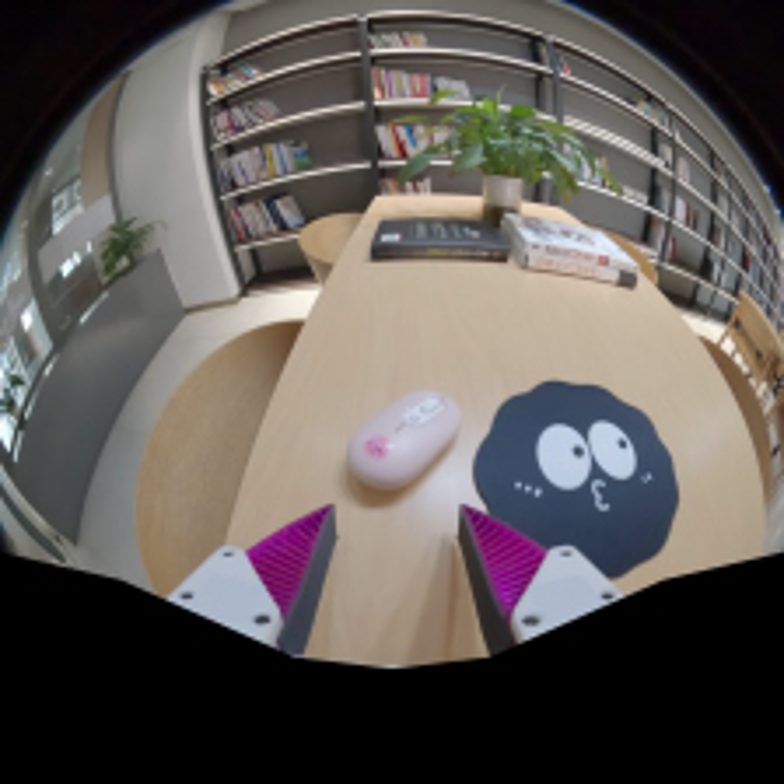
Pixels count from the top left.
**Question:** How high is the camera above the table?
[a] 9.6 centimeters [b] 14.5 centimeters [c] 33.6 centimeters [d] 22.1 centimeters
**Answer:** d

